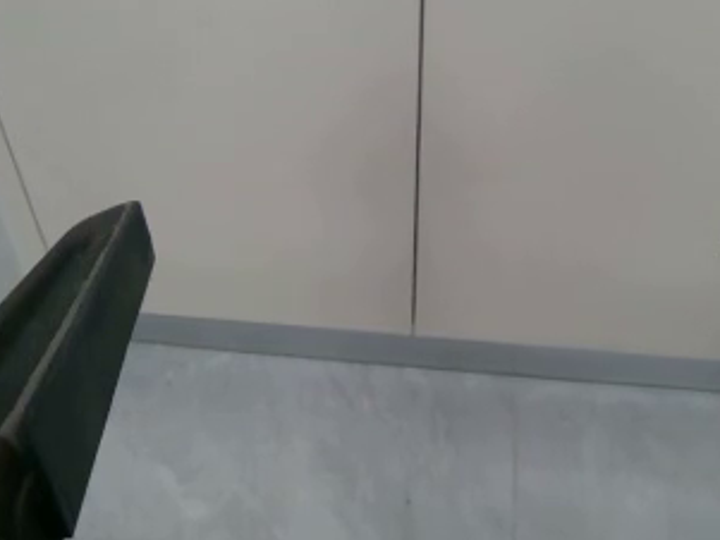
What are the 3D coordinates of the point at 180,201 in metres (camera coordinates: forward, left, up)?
(0.773, 0.179, 0.067)

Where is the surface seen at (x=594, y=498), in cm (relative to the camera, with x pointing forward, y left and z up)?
(82.7, -25.1, -24.6)

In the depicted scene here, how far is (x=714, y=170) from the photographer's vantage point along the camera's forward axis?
664mm

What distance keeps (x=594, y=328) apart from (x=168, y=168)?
0.467m

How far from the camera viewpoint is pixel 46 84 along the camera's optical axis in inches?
27.44

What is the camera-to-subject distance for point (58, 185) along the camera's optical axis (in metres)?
0.777

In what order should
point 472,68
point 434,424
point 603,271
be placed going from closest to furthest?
1. point 472,68
2. point 603,271
3. point 434,424

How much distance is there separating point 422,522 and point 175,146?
1.499 feet

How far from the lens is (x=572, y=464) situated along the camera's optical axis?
858mm

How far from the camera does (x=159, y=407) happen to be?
942mm

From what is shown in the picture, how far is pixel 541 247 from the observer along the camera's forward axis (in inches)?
29.60

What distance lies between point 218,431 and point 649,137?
57.6 cm

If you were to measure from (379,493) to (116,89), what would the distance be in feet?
1.617

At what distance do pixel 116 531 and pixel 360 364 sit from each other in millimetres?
340

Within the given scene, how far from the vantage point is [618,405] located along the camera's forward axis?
916mm

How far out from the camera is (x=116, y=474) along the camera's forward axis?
2.875 ft

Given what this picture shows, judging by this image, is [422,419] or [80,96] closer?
[80,96]

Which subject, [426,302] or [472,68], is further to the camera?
[426,302]

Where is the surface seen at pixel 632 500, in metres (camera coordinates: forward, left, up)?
(0.822, -0.292, -0.248)

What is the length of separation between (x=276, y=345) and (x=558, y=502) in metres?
0.388

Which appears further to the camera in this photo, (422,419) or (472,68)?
(422,419)

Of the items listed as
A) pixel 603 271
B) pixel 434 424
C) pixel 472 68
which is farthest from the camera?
pixel 434 424

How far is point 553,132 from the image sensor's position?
661 millimetres
